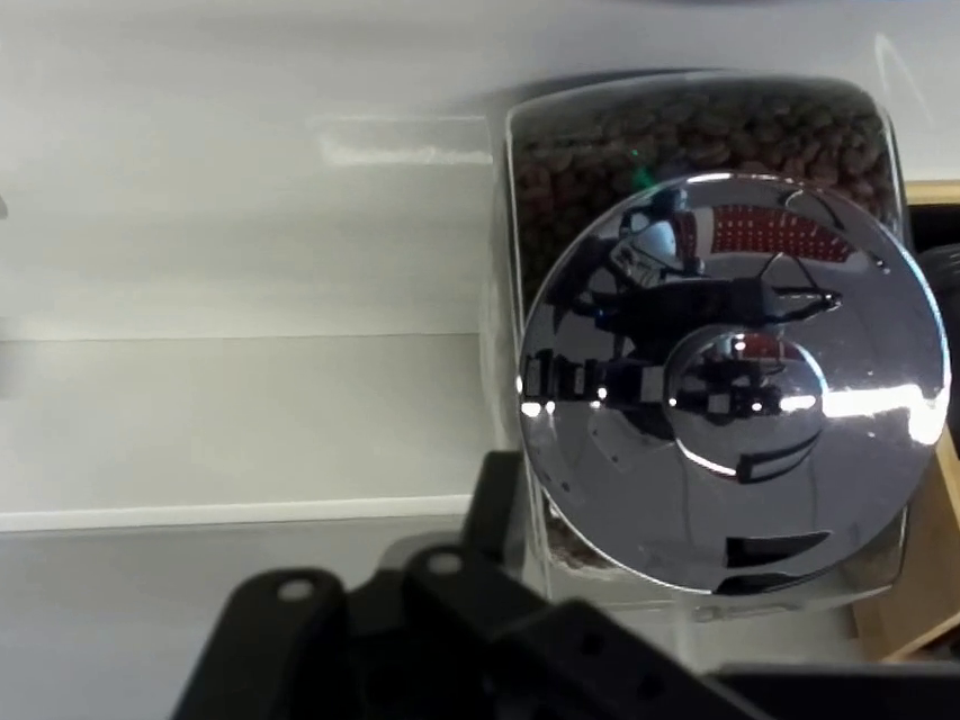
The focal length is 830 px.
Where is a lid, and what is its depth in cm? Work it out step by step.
Pixel: (735, 362)
Opposite edges: (520, 364), (946, 403)
Span in the image = √((946 - 520)² + (403 - 364)²) = 428 px
Actual span ≈ 12.5 cm
Depth = focal length × actual span / span in the image = 830 × 12.5 / 428 = 24.2 cm
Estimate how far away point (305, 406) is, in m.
0.435
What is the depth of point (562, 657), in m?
0.089
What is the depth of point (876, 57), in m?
0.329
